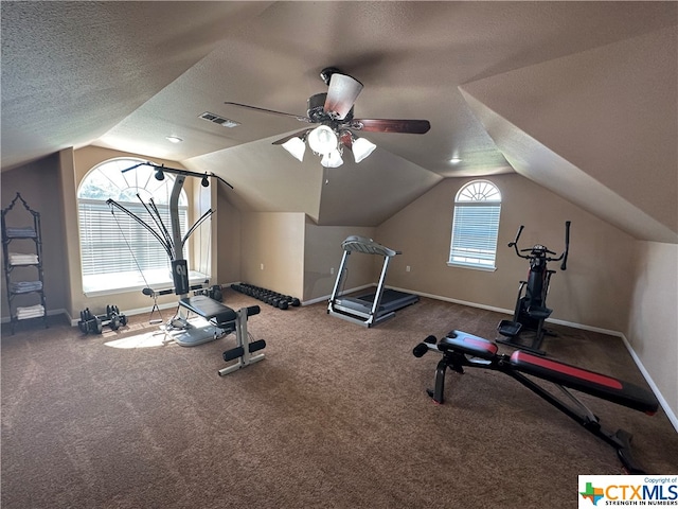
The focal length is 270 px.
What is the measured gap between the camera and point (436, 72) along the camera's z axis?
1.84 metres

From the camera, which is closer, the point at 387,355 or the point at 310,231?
the point at 387,355

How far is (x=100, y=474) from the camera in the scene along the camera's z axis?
1648mm

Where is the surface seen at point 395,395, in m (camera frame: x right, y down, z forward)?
(0.51, 1.27, 2.49)

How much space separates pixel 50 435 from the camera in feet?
6.29

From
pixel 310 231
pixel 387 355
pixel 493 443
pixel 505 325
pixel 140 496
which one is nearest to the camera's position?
pixel 140 496

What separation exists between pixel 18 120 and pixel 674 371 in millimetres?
5198

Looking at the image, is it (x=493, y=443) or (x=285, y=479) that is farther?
(x=493, y=443)

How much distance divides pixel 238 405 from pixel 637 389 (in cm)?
295

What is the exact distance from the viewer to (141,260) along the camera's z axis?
15.8 feet

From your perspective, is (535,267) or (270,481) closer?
(270,481)

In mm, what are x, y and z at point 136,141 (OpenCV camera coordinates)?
(-2673, -1486, 3621)

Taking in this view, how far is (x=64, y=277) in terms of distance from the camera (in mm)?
3959

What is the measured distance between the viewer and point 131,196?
14.9 ft

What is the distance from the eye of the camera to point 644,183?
183 cm

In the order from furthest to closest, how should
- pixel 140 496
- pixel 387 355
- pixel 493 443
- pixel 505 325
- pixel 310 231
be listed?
pixel 310 231 → pixel 505 325 → pixel 387 355 → pixel 493 443 → pixel 140 496

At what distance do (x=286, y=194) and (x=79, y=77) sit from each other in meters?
3.21

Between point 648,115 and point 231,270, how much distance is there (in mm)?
6234

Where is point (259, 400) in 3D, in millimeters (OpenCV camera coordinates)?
(-683, 1244, 2348)

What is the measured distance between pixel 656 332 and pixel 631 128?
2428 mm

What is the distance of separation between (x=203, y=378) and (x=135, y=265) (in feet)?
10.5

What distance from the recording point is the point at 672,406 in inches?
90.9

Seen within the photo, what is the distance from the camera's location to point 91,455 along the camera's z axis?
5.83 feet
